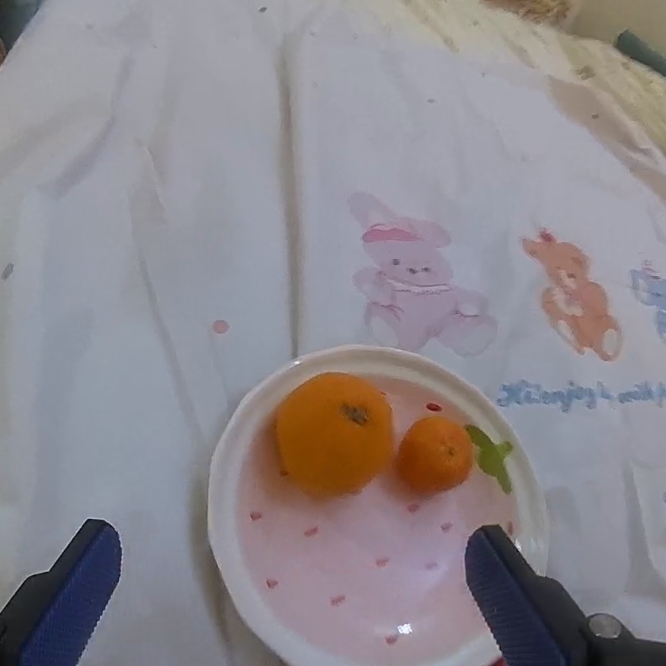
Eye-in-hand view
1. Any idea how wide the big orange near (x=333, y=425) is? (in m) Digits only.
0.059
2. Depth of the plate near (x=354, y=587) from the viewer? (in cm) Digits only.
23.6
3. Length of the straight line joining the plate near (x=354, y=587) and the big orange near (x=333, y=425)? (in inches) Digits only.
3.5
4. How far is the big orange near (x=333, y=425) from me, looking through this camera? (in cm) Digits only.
22.8
